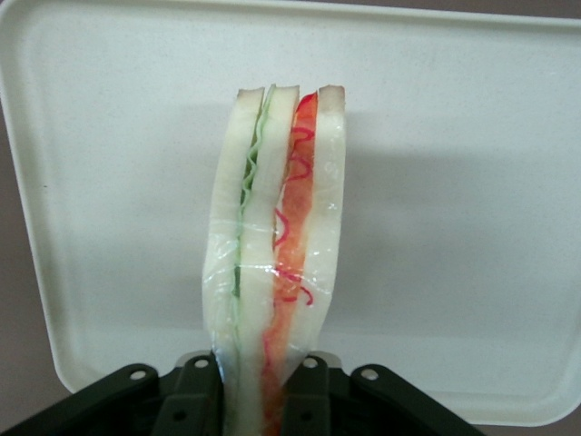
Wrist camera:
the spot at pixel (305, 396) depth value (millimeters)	94
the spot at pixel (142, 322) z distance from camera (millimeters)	244
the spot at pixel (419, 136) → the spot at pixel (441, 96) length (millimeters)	24
